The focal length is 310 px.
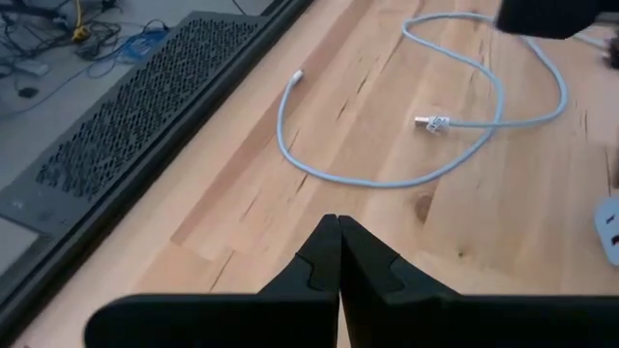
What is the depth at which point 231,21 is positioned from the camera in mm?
728

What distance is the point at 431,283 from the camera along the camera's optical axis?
61mm

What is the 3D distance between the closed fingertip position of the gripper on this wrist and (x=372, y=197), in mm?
137

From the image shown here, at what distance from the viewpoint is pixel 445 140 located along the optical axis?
0.266 meters

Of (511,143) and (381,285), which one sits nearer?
(381,285)

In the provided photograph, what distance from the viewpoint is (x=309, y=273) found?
0.213 feet

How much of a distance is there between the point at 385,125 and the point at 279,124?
0.322 feet

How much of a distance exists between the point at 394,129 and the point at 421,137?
0.081ft

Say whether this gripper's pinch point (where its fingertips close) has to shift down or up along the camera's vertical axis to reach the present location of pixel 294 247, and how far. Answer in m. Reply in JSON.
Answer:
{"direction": "down", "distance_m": 0.033}

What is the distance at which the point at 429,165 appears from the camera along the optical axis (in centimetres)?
25.3

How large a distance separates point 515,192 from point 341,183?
12.9 centimetres

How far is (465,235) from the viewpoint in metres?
0.217

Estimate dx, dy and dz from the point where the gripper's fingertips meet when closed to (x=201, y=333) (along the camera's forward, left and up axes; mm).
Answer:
(-74, 23, 1)

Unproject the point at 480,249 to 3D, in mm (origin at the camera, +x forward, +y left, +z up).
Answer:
(210, -113, -50)

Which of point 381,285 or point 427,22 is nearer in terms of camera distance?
point 381,285

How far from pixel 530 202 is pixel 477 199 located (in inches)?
1.44

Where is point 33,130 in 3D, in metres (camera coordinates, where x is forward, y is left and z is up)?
(1.574, 1.417, 0.229)

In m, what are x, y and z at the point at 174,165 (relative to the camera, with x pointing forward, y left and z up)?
(0.285, 0.126, 0.009)

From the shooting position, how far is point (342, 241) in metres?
0.084

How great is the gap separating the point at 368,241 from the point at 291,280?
0.029m

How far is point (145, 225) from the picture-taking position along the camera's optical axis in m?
0.252

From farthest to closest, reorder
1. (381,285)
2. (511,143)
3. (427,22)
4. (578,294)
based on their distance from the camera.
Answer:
1. (427,22)
2. (511,143)
3. (578,294)
4. (381,285)

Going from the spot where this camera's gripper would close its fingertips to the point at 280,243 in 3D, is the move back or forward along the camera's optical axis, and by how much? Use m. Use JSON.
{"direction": "forward", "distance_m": 0.120}

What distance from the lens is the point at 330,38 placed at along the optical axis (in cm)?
37.3

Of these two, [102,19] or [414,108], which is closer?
[414,108]

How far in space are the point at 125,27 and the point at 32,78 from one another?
0.632 metres

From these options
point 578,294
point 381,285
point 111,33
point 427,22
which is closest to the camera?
point 381,285
